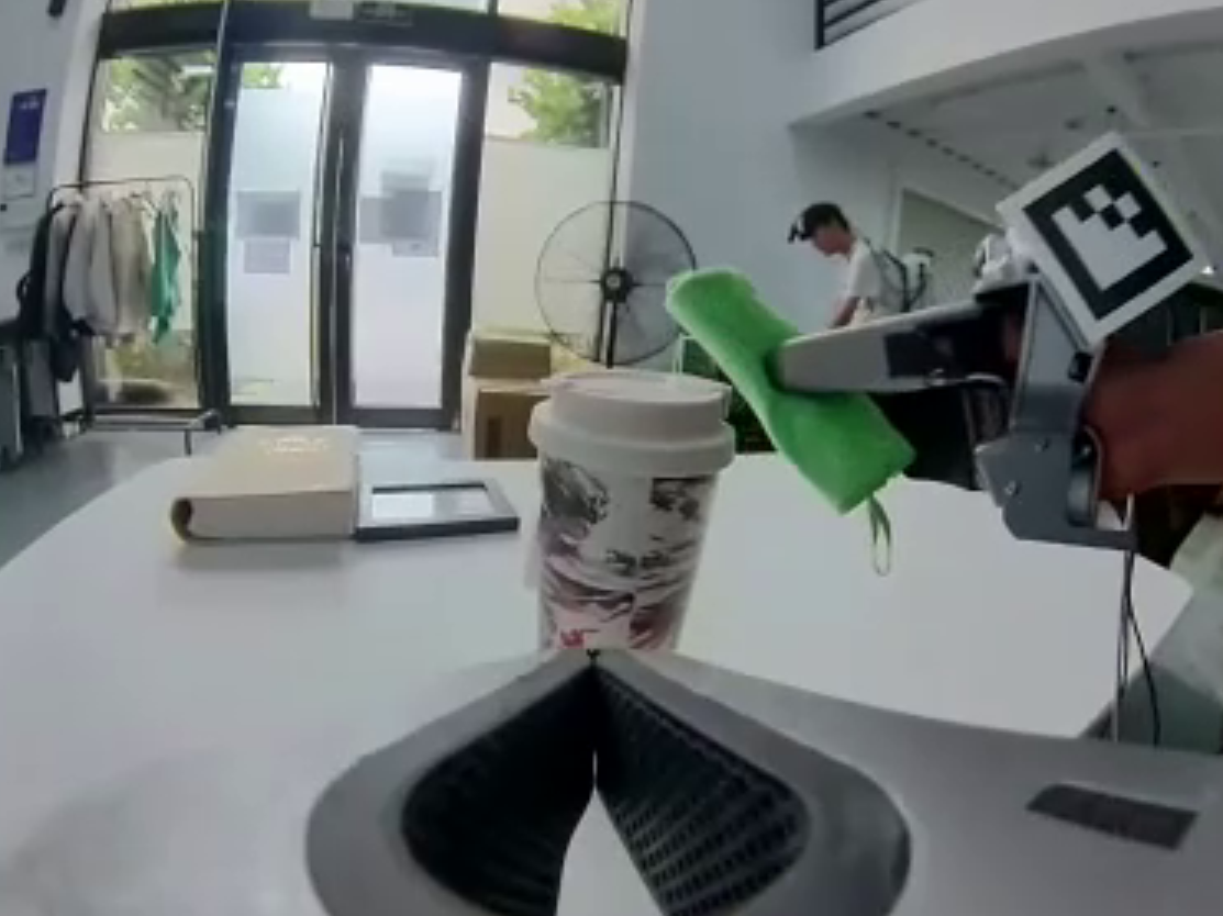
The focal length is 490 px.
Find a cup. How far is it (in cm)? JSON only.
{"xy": [634, 449], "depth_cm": 17.8}
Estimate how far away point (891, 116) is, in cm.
312.8
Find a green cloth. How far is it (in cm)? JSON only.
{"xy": [838, 443], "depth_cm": 22.3}
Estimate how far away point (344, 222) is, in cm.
280.6
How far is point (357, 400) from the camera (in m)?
3.099
